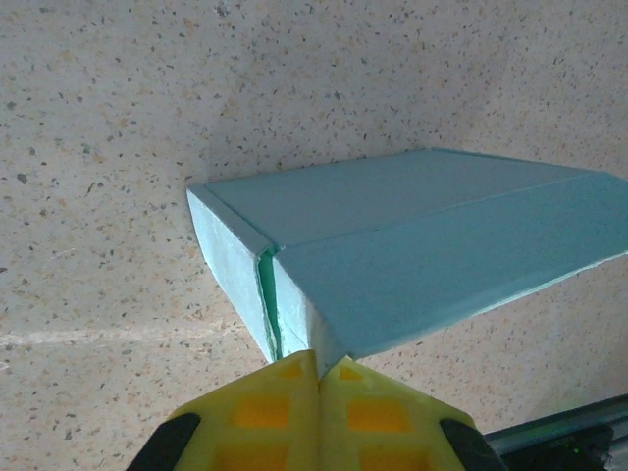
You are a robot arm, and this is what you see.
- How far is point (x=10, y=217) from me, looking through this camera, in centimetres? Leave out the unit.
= 16
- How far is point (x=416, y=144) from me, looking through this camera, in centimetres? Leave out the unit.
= 25
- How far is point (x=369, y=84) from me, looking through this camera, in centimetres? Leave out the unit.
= 22
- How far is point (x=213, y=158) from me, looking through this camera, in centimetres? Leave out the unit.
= 19
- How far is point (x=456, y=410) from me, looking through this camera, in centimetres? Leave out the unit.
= 7
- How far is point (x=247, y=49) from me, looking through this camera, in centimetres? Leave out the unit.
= 19
